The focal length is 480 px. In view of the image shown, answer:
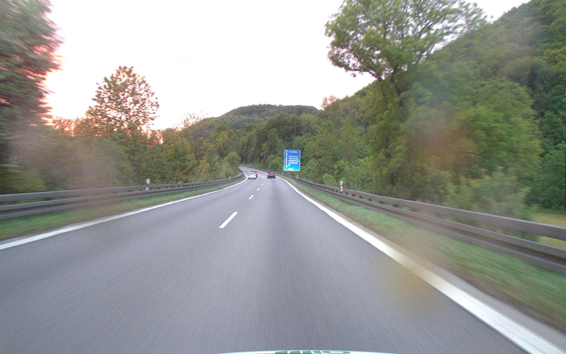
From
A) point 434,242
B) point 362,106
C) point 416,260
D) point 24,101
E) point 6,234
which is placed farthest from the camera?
point 362,106

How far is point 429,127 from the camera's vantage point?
30020mm

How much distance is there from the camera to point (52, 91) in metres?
19.2

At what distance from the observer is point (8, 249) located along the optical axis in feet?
30.5

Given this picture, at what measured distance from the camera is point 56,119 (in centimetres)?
2019

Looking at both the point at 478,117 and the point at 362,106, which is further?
the point at 362,106

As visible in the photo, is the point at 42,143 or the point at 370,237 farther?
the point at 42,143

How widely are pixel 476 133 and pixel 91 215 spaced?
24.2 meters

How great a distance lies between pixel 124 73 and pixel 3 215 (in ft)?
120

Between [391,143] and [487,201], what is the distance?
1364 centimetres

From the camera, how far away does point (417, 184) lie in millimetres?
30674

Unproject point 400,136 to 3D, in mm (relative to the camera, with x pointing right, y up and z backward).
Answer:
(7475, 2389, -31535)

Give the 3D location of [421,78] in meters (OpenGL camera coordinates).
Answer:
(9.01, 6.16, -32.03)

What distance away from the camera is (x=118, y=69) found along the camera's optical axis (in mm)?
45353

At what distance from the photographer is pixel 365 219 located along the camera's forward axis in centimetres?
1610

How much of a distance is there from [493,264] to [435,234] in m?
3.06

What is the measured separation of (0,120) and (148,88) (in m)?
31.7

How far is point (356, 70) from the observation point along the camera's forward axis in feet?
129

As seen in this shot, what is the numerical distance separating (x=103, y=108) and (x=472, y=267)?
136 ft

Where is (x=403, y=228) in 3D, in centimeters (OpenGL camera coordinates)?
(285, -128, -1175)

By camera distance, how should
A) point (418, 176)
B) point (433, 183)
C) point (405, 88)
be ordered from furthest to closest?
1. point (405, 88)
2. point (418, 176)
3. point (433, 183)

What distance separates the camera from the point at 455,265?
8.03 meters

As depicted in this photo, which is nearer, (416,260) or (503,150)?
(416,260)
